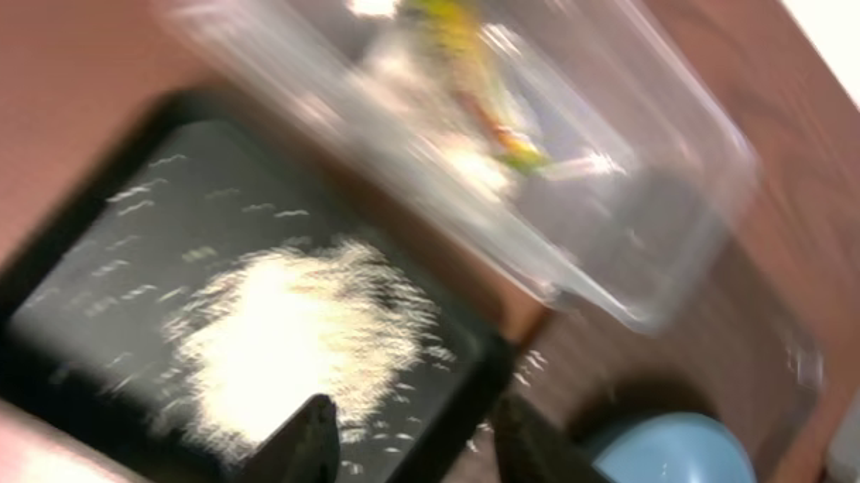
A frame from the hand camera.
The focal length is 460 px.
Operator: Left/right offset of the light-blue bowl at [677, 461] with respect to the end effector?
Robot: Roughly 0.235 m to the right for the light-blue bowl.
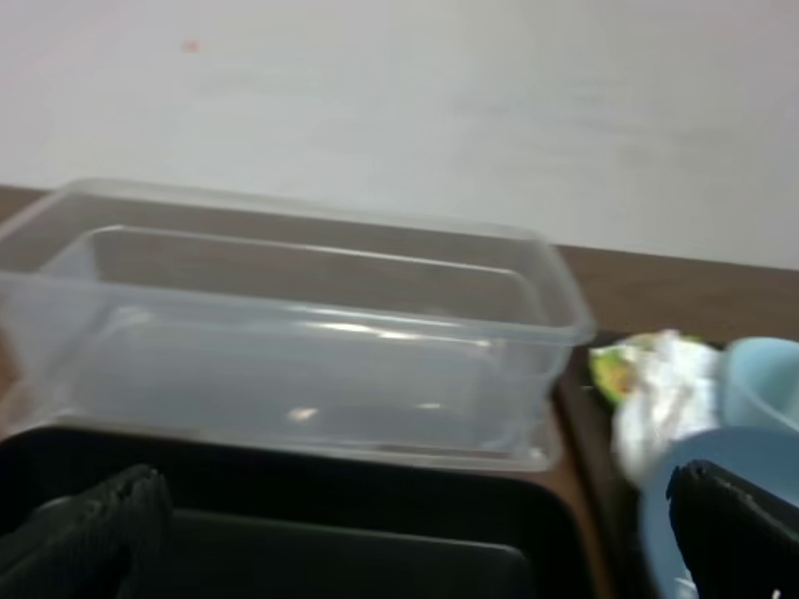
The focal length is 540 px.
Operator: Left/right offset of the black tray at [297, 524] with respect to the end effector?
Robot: Roughly 0.063 m to the left for the black tray at [297, 524].
